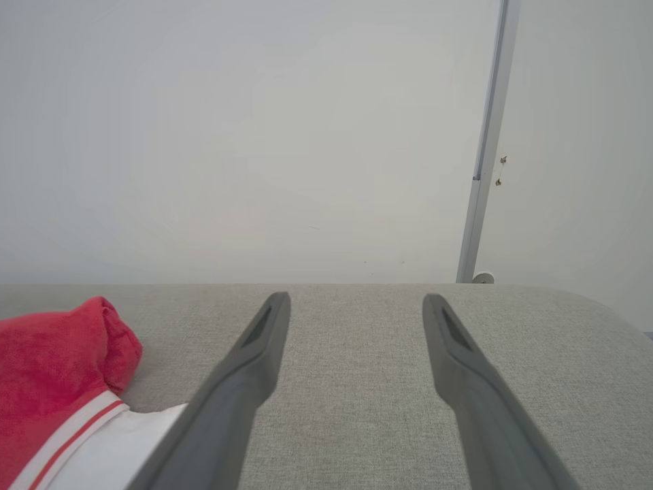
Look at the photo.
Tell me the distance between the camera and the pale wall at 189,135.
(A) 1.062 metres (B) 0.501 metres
(B) 0.501 metres
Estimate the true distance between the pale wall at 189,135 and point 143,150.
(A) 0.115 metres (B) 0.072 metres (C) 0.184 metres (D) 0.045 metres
(B) 0.072 metres
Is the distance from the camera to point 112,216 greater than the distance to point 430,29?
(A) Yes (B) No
(A) Yes
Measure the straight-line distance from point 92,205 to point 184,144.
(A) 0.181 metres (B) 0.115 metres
(A) 0.181 metres
